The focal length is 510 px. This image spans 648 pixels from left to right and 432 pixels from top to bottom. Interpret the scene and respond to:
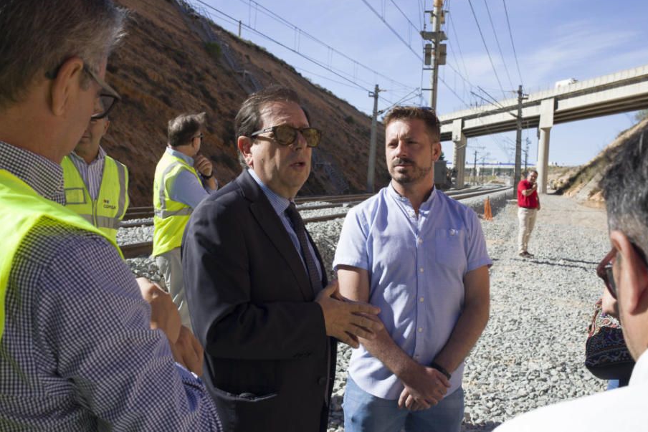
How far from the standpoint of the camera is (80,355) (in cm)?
110

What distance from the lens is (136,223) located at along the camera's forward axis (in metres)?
13.7

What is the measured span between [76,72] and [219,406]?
5.17 feet

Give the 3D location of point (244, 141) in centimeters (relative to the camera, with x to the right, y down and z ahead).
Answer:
(-44, -42, 288)

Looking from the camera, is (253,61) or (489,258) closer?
(489,258)

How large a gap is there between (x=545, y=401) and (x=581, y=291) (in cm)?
592

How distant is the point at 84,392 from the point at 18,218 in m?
0.41

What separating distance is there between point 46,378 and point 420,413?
7.67 ft

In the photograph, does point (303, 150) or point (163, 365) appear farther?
point (303, 150)

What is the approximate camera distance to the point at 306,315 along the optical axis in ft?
7.53

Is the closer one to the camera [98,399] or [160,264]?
[98,399]

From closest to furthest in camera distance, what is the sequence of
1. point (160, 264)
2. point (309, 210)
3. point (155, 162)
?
point (160, 264), point (309, 210), point (155, 162)

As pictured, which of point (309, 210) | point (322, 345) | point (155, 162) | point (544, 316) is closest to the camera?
point (322, 345)

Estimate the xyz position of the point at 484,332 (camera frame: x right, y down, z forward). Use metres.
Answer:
(2.44, 1.76, 7.69)

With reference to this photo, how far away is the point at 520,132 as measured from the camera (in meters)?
44.4

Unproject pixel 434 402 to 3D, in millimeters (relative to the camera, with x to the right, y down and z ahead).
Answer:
(613, 1035, 2811)

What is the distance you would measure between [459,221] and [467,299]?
48 centimetres

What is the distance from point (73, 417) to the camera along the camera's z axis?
1169mm

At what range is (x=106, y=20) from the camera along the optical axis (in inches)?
54.2

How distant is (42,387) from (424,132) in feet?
8.87

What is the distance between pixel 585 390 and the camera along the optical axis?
5865 mm

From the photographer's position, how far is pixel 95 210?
4.06m

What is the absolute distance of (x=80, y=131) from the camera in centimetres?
138
